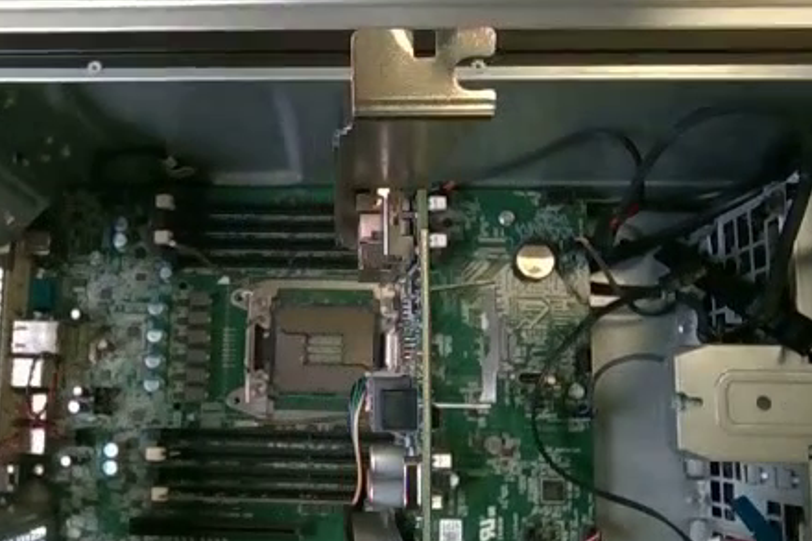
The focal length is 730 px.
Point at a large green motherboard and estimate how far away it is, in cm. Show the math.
Location: (222, 324)
Opposite edges: (49, 450), (590, 433)
Apparent size = √((590 - 49)² + (450 - 433)²) = 541 px
Physical size ≈ 29.0 cm
Distance from the camera = focal length × physical size / apparent size = 730 × 29.0 / 541 = 39.1 cm
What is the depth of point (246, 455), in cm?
38.7
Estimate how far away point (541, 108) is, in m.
0.29
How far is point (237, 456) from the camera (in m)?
0.39
